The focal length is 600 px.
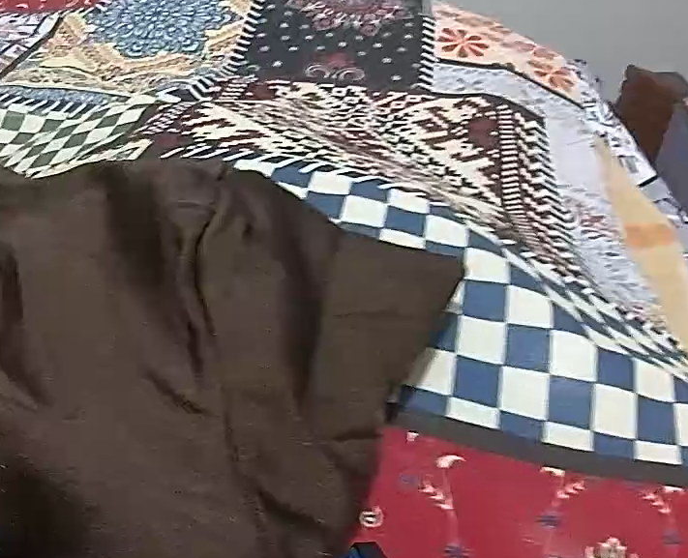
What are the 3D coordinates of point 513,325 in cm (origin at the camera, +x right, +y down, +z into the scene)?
(5.4, 1.2, 18.4)

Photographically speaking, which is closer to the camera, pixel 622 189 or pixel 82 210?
pixel 82 210

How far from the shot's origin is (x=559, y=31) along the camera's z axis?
1224mm

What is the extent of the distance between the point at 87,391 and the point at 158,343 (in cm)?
2.2

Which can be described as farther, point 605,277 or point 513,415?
point 605,277

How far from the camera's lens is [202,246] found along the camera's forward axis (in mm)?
166

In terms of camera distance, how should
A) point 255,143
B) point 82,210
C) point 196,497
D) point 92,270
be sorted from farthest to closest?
point 255,143 > point 82,210 > point 92,270 > point 196,497

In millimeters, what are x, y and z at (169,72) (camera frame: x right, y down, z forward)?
(-118, -157, 414)

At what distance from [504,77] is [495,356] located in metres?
0.321

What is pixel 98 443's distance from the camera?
11.5 cm

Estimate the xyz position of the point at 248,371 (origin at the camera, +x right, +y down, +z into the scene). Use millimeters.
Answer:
(-22, 22, 136)

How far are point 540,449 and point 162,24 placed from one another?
1.494 feet

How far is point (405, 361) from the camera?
0.158 m

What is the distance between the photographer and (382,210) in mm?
217

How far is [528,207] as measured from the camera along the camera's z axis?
33.1cm

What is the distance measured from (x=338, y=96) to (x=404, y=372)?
0.990ft

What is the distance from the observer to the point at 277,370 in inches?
5.44

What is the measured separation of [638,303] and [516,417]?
136 mm

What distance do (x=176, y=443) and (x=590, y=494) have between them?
0.111 metres

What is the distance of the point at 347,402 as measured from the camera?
0.139 m

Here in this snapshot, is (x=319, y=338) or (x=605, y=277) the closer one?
(x=319, y=338)

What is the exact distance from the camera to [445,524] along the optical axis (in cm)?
13.8

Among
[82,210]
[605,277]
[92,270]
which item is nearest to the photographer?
[92,270]
